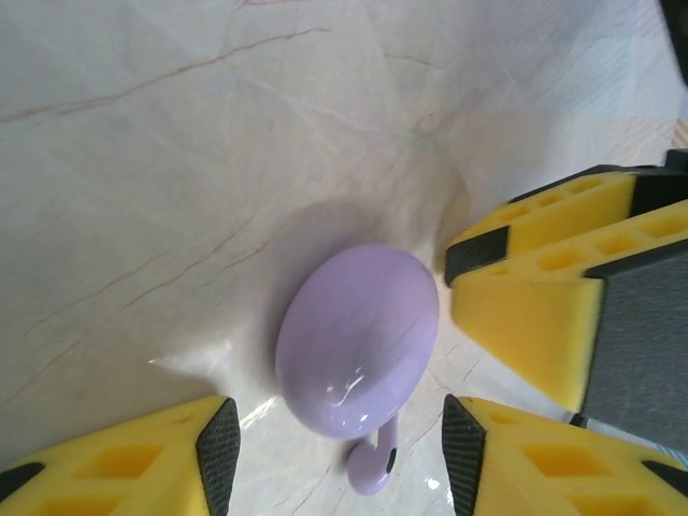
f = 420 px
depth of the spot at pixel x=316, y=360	3.6in
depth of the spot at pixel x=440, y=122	4.9in
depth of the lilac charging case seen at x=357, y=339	3.7in
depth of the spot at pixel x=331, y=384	3.7in
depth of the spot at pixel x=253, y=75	3.1in
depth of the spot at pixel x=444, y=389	7.1in
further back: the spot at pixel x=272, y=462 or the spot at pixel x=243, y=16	the spot at pixel x=272, y=462
